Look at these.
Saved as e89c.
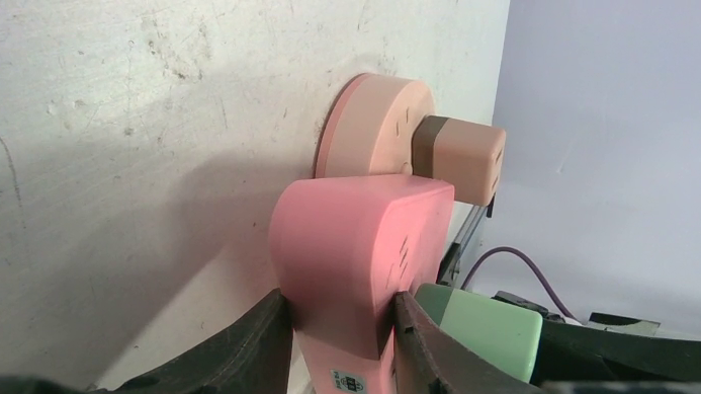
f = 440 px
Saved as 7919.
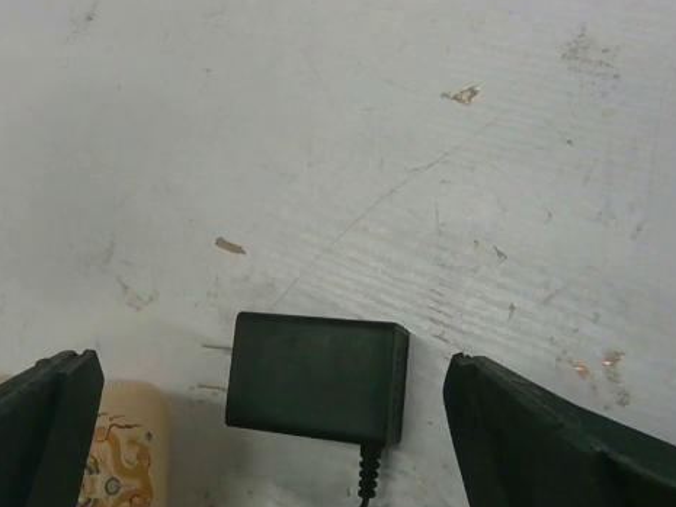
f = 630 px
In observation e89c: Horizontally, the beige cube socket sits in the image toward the right.
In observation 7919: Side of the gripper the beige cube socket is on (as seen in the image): left
